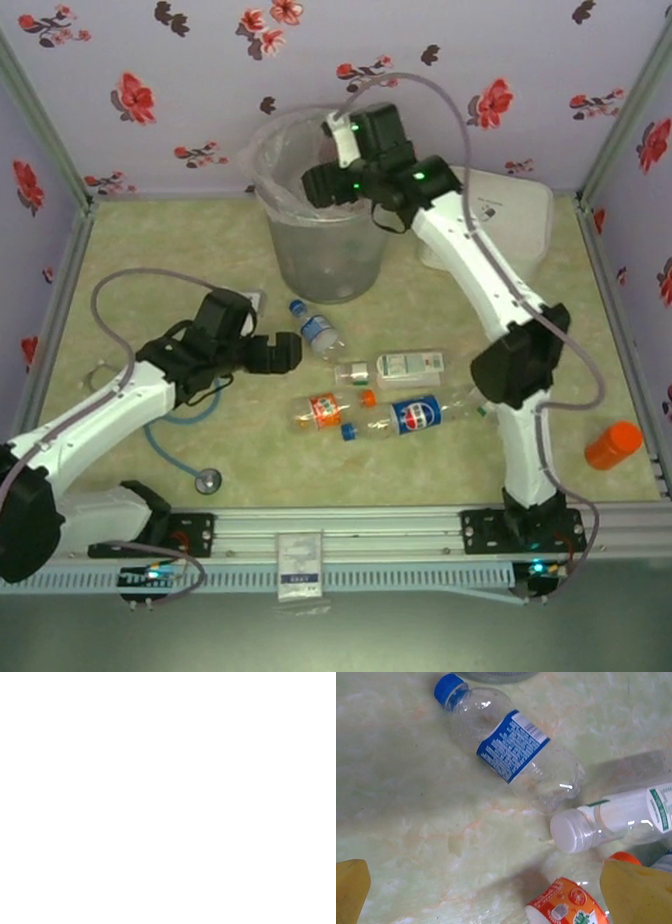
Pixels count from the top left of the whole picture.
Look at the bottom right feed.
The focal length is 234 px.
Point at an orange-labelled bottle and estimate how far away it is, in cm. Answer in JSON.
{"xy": [568, 906], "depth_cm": 18.3}
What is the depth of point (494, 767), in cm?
20.7
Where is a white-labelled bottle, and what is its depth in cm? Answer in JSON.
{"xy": [616, 818], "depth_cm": 22.3}
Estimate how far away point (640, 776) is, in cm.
30.4
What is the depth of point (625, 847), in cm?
27.4
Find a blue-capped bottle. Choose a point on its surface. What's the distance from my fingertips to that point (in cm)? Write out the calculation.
Where the fingertips would meet: pixel (484, 858), depth ≈ 9.5 cm
Blue-capped bottle: pixel (511, 749), depth ≈ 19.0 cm
Ahead = object depth - fingertip depth = 19.0 - 9.5 = 9.5 cm
Right of the fingertips ≈ 2.3 cm
Down from the fingertips ≈ -5.8 cm
Total distance = √(ahead² + right² + down²) = √(9.5² + 2.3² + (-5.8)²) = 11.4 cm
